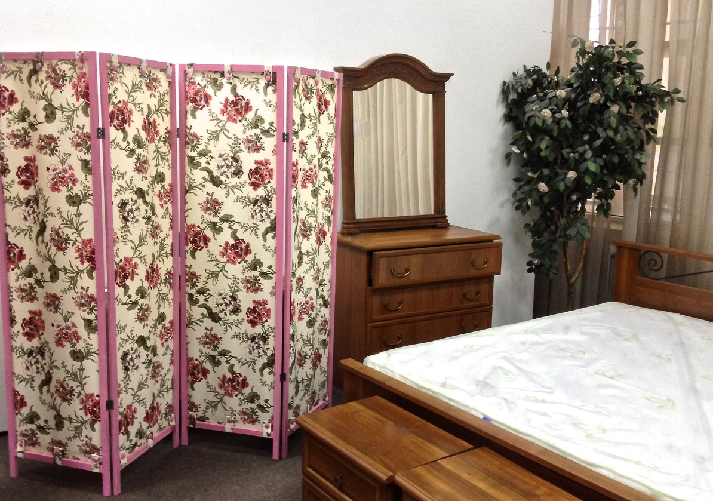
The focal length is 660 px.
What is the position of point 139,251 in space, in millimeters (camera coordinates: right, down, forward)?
(-764, 2, 2342)

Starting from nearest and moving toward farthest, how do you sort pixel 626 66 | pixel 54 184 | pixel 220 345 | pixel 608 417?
pixel 608 417 < pixel 54 184 < pixel 220 345 < pixel 626 66

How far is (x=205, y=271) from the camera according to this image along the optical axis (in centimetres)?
256

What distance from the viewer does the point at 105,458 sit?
7.45 feet

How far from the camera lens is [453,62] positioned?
11.8ft

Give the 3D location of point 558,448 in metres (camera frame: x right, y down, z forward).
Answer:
(0.49, 0.48, 1.61)

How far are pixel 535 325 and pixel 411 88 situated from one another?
143 cm

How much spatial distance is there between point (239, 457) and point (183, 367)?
16.4 inches

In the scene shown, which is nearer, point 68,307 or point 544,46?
point 68,307

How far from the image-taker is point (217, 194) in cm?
251

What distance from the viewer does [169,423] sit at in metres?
2.62

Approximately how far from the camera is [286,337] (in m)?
2.58

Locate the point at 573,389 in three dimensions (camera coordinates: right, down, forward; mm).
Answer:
(655, 418, 1989)

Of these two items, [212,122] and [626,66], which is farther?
[626,66]

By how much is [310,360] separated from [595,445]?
54.5 inches

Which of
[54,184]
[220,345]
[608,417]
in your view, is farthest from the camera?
[220,345]

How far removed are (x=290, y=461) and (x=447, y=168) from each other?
185 centimetres

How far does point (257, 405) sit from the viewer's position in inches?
103

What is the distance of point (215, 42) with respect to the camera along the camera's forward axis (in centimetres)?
286

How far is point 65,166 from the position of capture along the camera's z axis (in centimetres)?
218

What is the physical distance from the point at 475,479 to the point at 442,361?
2.22 ft

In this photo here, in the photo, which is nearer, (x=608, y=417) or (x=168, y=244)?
(x=608, y=417)

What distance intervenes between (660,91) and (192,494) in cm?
288
